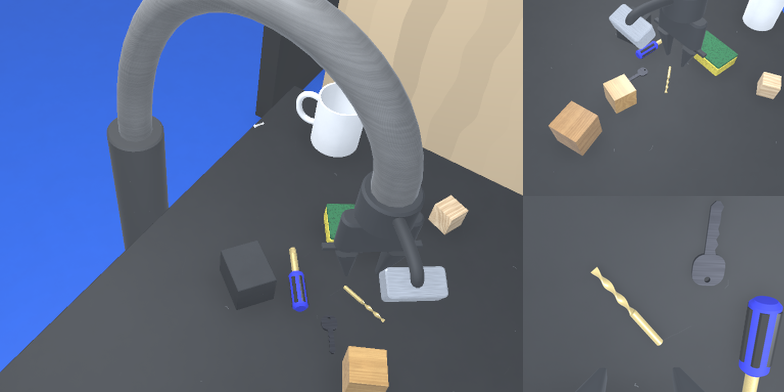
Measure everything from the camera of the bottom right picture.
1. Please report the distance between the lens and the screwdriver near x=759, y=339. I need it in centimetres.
18.2 centimetres
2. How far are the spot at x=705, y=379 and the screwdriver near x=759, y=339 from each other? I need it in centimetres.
5.8 centimetres
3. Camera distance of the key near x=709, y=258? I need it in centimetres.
17.9 centimetres
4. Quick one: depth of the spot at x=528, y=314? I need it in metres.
0.190 metres
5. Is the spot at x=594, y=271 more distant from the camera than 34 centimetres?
no
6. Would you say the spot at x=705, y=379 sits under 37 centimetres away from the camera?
yes
